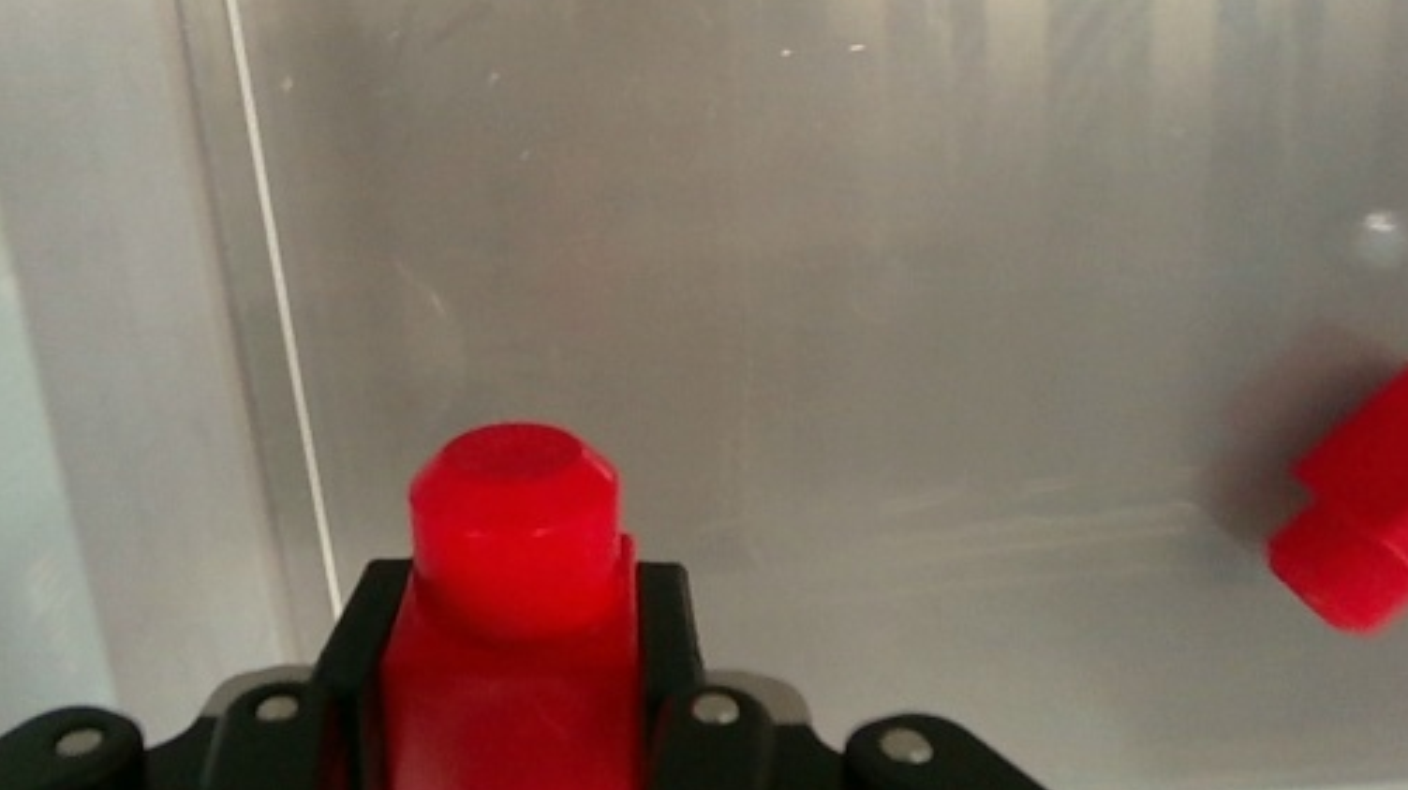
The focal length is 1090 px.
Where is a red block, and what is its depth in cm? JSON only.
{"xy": [1389, 532], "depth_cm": 23.2}
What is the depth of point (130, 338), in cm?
24.9
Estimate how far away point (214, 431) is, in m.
0.26
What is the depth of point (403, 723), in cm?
12.8
